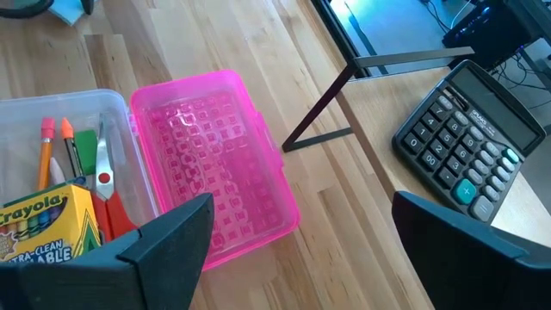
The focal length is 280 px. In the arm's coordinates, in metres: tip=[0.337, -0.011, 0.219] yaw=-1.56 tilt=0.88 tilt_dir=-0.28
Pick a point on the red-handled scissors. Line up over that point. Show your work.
Red-handled scissors: pixel (115, 225)
Spot straight below the gripper: (220, 264)
Gap right in the image ≈ -0.108 m
Gap up in the image ≈ 0.030 m
Image right, in the arm's axes = (cos(yaw), sin(yaw)) = (cos(-1.56), sin(-1.56)) = (0.011, -1.000)
Image up, in the arm's axes = (-sin(yaw), cos(yaw)) = (1.000, 0.011)
Move = gap right × image right + gap up × image up = -0.108 × (0.011, -1.000) + 0.030 × (1.000, 0.011) = (0.029, 0.108) m
Goal = tip + move = (0.337, -0.011) + (0.029, 0.108) = (0.366, 0.097) m
Length of the move = √(0.029² + 0.108²) = 0.112 m
Already lined up (within 0.02 m)? 0.112 ≥ 0.02, so no
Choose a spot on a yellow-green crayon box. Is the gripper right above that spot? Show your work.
Yellow-green crayon box: pixel (65, 239)
Spot straight below the gripper: (220, 264)
Gap right in the image ≈ -0.131 m
Gap up in the image ≈ 0.006 m
Image right, in the arm's axes = (cos(yaw), sin(yaw)) = (cos(-1.56), sin(-1.56)) = (0.011, -1.000)
Image up, in the arm's axes = (-sin(yaw), cos(yaw)) = (1.000, 0.011)
Move = gap right × image right + gap up × image up = -0.131 × (0.011, -1.000) + 0.006 × (1.000, 0.011) = (0.005, 0.131) m
Goal = tip + move = (0.337, -0.011) + (0.005, 0.131) = (0.342, 0.120) m
Length of the move = √(0.005² + 0.131²) = 0.131 m
Lined up (within 0.02 m)? 0.131 ≥ 0.02, so no
